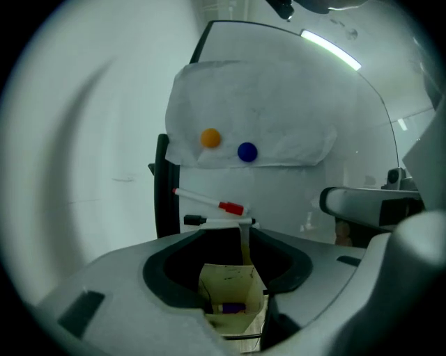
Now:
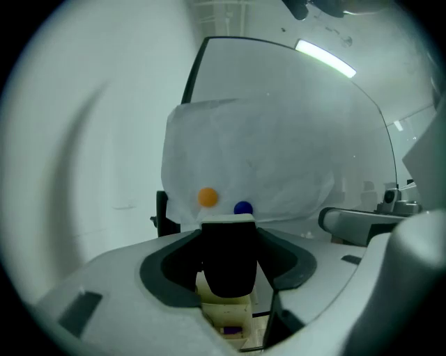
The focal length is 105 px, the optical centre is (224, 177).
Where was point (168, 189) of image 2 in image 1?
[171, 131]
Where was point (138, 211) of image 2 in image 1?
[137, 182]
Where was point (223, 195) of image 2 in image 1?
[226, 137]
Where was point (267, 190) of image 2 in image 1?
[271, 135]
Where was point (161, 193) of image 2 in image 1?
[162, 136]
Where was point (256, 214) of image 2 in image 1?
[261, 158]
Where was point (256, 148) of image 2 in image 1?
[258, 97]
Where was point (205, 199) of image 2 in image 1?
[208, 139]
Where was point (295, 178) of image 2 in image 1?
[297, 126]
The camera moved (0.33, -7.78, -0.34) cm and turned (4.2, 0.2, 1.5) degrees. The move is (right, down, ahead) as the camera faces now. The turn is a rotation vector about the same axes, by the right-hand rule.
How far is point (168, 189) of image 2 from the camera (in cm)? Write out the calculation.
In image 1: (171, 131)
Lens distortion: too large to triangulate
Estimated depth: about 15.5 cm
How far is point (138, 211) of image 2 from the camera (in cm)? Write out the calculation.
In image 1: (137, 182)
Lens distortion: too large to triangulate
Estimated depth: about 32.3 cm
